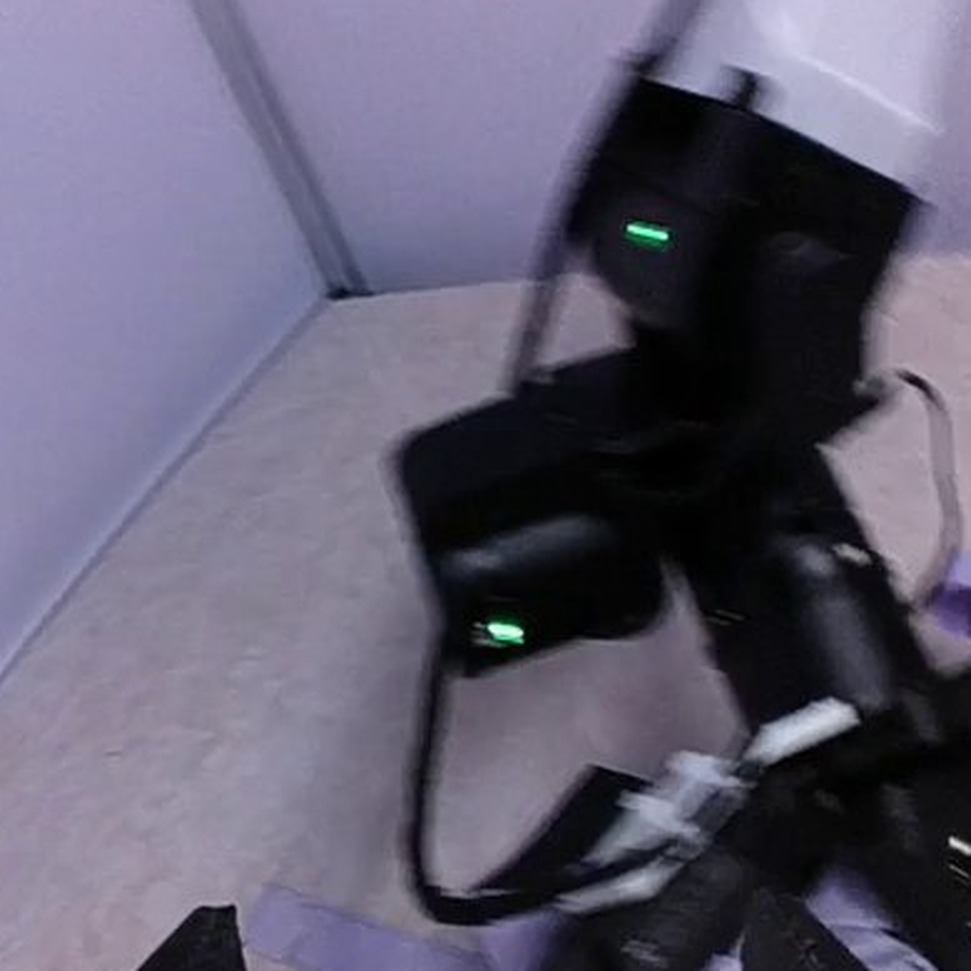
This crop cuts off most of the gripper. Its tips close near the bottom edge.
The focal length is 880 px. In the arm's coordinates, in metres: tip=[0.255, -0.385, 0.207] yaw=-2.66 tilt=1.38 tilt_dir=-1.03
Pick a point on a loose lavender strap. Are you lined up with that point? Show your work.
Loose lavender strap: pixel (369, 962)
Where the gripper would land if lowered straight down: below the image
Offset right in the image: about -0.117 m
Offset up in the image: about 0.094 m
Image right, in the arm's axes = (cos(yaw), sin(yaw)) = (cos(-2.66), sin(-2.66)) = (-0.886, -0.463)
Image up, in the arm's axes = (-sin(yaw), cos(yaw)) = (0.463, -0.886)
Move = offset right * image right + offset up * image up = -0.117 * (-0.886, -0.463) + 0.094 * (0.463, -0.886) = (0.147, -0.029) m
New position = tip + move = (0.255, -0.385) + (0.147, -0.029) = (0.402, -0.414) m
Distance to move = sqrt(0.147^2 + (-0.029)^2) = 0.150 m
Lined up (within 0.02 m)? 0.150 >= 0.02, so no
